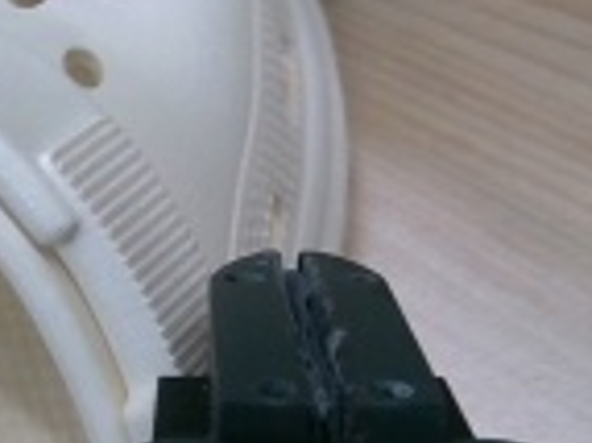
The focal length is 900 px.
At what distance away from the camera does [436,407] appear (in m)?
0.076

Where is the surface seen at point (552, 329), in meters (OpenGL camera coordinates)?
(0.048, -0.021, -0.174)

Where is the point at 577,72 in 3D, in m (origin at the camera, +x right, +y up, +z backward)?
(0.058, 0.031, -0.197)

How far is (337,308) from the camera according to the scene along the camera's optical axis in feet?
0.303

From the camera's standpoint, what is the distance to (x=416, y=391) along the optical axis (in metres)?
0.078

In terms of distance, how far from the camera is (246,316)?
3.57 inches

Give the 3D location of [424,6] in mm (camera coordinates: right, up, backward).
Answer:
(28, 48, -209)

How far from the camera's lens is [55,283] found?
0.091m

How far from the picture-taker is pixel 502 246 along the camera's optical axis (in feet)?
0.598

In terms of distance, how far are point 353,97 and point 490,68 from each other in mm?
30

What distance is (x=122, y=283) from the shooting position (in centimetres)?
9.2

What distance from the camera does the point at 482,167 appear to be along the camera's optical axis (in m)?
0.190

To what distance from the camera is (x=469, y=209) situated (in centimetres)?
18.7
